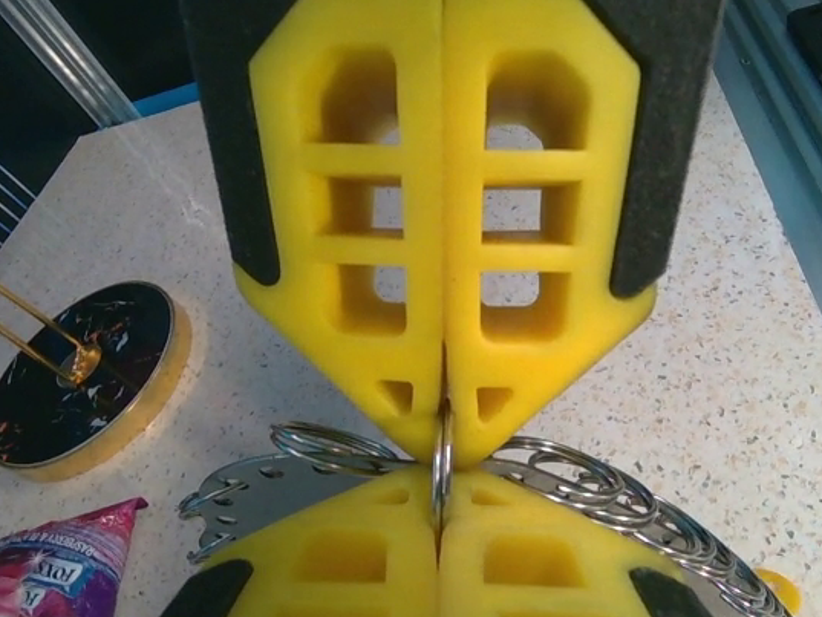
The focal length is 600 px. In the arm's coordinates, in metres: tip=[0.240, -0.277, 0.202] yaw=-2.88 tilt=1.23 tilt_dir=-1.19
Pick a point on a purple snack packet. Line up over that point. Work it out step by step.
Purple snack packet: pixel (35, 590)
Going straight down, the gripper lands at: (439, 502)
Gap right in the image ≈ -0.271 m
Gap up in the image ≈ 0.048 m (measured in the arm's xy plane; from this camera angle, the point appears below the landing spot)
Image right, in the arm's axes = (cos(yaw), sin(yaw)) = (cos(-2.88), sin(-2.88)) = (-0.966, -0.259)
Image up, in the arm's axes = (-sin(yaw), cos(yaw)) = (0.259, -0.966)
Move = gap right × image right + gap up × image up = -0.271 × (-0.966, -0.259) + 0.048 × (0.259, -0.966) = (0.274, 0.024) m
Goal = tip + move = (0.240, -0.277) + (0.274, 0.024) = (0.514, -0.253) m
Distance to move = √(0.274² + 0.024²) = 0.275 m
Lined up to begin with (within 0.02 m)? 0.275 ≥ 0.02, so no
